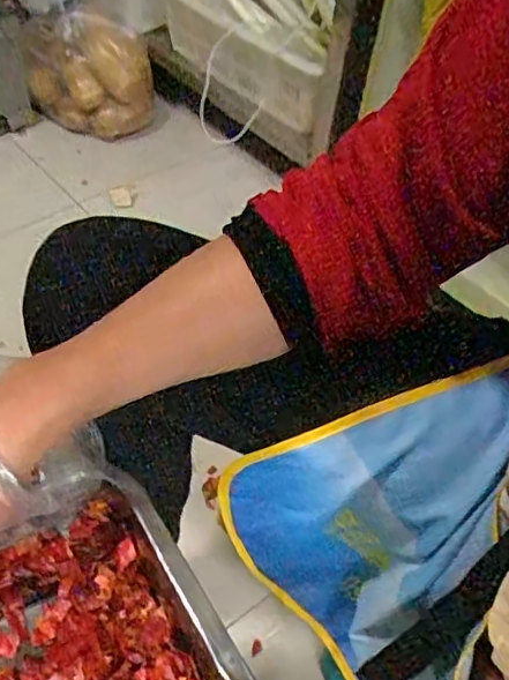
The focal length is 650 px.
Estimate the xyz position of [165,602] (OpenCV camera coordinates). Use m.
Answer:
(-0.053, 0.156, 0.371)

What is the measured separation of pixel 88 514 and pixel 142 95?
1.15 meters

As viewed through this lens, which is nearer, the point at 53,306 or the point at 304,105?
the point at 53,306

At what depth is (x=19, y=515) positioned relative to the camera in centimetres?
32.5

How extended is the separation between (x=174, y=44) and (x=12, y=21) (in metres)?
0.32

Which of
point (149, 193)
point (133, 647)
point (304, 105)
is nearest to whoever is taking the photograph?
point (133, 647)

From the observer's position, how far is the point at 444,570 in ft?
1.41

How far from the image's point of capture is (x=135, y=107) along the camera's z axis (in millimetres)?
1371

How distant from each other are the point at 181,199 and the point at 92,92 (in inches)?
10.70

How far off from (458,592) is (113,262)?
32.5 cm

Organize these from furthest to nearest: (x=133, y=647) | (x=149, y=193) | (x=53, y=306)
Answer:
(x=149, y=193) > (x=53, y=306) > (x=133, y=647)

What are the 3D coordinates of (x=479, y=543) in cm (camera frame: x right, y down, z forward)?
(14.1, 12.9, 41.2)

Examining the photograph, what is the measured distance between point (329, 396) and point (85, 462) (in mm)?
177

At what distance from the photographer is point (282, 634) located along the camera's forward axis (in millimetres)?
730

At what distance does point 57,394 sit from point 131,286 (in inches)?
6.81

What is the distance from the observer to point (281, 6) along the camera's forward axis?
121.9 cm

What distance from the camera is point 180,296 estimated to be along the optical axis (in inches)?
14.31

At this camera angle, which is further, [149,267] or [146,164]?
[146,164]

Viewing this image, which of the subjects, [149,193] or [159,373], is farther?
[149,193]

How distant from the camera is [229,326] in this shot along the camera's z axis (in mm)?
360

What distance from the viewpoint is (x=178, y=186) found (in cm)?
128.9

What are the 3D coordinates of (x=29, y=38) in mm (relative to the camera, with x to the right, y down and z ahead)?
(-405, -535, 1193)

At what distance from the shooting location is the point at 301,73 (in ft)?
3.61
